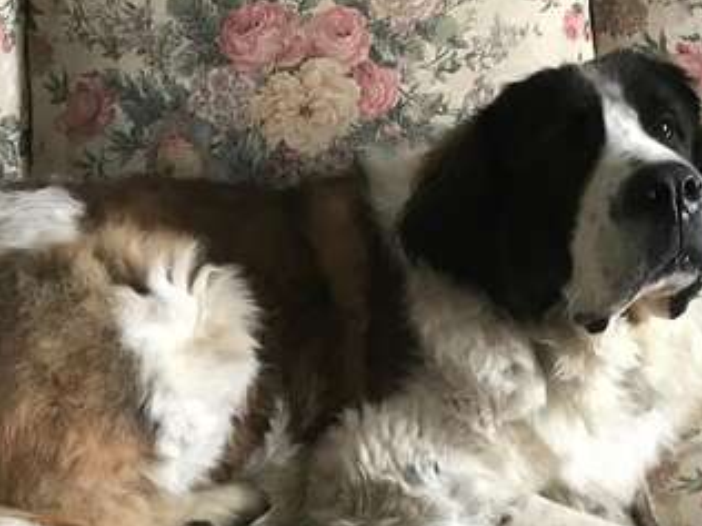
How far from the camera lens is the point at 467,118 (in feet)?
6.83

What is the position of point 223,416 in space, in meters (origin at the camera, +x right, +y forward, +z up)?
(-0.17, 1.83, -0.20)

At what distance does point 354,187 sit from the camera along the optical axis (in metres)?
2.06

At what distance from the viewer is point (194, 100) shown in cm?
219

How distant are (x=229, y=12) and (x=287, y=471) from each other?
2.47 feet

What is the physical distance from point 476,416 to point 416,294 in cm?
19

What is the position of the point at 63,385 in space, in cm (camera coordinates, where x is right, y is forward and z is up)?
(-36, 171, -15)

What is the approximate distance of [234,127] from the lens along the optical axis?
2.19 meters

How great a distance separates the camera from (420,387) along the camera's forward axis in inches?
73.0

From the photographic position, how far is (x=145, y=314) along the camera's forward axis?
1786mm

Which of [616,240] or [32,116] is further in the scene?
[32,116]

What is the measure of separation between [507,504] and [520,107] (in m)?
0.51

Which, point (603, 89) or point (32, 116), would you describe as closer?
point (603, 89)

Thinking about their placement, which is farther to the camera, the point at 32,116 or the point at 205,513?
the point at 32,116

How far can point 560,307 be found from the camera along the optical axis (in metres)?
1.79

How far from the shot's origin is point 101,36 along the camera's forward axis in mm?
2201

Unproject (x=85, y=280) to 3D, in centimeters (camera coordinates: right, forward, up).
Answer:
(-34, 179, -2)

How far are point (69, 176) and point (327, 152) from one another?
42 centimetres

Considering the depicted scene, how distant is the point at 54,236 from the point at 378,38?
635 mm

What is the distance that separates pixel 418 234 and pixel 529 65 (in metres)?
0.51

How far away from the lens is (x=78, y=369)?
1721 millimetres
